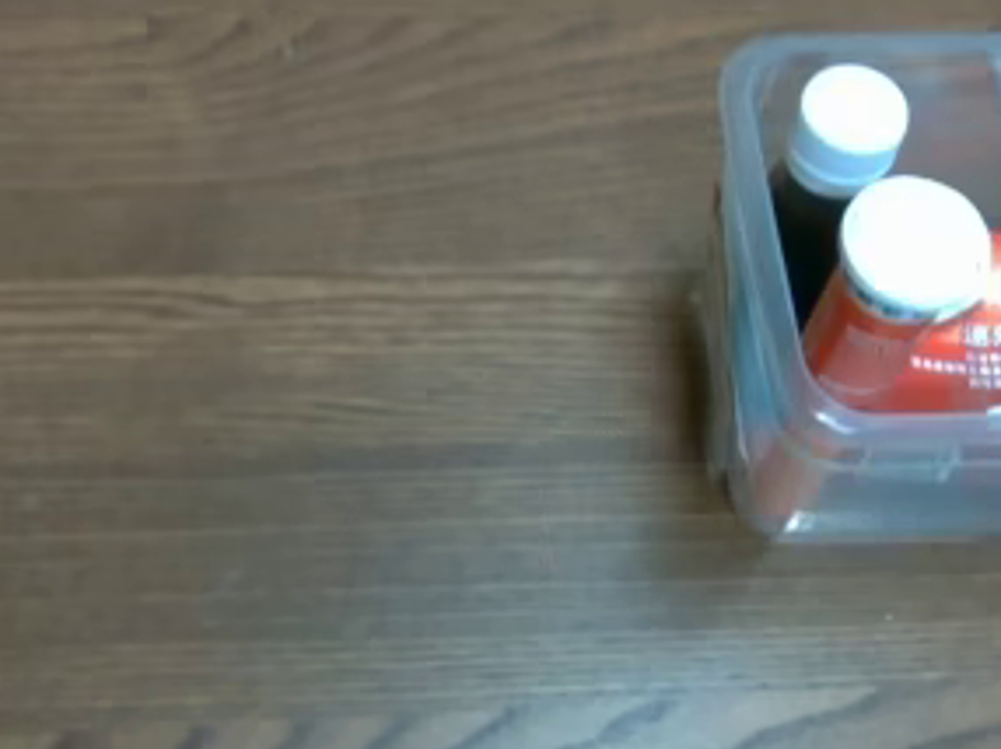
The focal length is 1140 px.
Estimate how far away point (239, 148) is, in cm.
42.1
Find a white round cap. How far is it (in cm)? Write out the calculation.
Pixel: (855, 113)
Endpoints: (833, 193), (865, 68)
Size in pixels = √((865 − 833)² + (193 − 68)²) = 129 px
Actual size ≈ 3.4 cm
Depth = focal length × actual size ÷ size in pixels = 1140 × 3.4 ÷ 129 = 30.0 cm
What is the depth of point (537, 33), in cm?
45.5
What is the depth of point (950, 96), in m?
0.352
